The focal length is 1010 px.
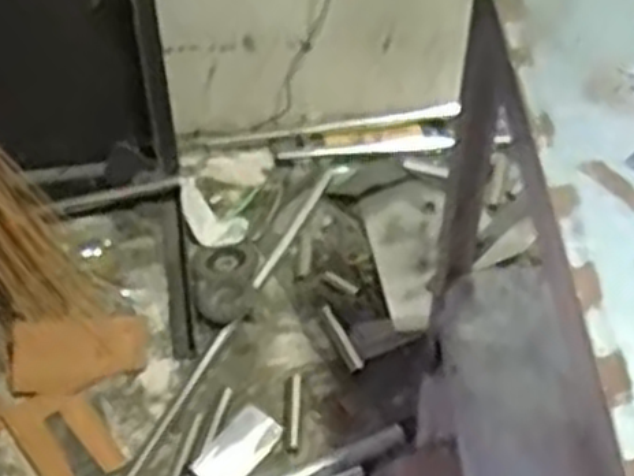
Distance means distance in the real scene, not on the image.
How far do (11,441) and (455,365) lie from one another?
1.598 feet

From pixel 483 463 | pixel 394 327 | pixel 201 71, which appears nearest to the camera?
pixel 483 463

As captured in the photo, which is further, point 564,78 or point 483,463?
point 483,463

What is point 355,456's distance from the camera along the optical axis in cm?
108.2

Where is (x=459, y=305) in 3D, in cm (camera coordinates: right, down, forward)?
(15.0, 7.2, 107.1)

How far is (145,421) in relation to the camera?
1.11 m

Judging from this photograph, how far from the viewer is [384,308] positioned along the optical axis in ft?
3.97

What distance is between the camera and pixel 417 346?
3.851ft

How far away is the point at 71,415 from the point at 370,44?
0.60 m

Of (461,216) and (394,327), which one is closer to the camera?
(461,216)

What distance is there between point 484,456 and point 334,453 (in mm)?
190

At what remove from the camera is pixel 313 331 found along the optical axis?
46.70 inches

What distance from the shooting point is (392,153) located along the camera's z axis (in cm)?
135.7

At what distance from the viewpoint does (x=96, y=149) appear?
1258mm

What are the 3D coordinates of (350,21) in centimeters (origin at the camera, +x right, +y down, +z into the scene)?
(4.2, -27.4, 129.5)

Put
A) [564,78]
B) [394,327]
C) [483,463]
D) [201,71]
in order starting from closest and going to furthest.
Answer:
[564,78] → [483,463] → [394,327] → [201,71]

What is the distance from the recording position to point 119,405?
3.664 ft

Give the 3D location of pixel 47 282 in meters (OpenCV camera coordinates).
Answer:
(-0.314, 0.052, 1.165)

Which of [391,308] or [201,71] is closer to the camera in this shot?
[391,308]

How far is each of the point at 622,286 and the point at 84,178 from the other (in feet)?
2.74

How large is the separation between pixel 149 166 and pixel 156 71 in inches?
4.70

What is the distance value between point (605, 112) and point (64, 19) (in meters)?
0.70

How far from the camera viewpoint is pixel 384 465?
3.538 ft
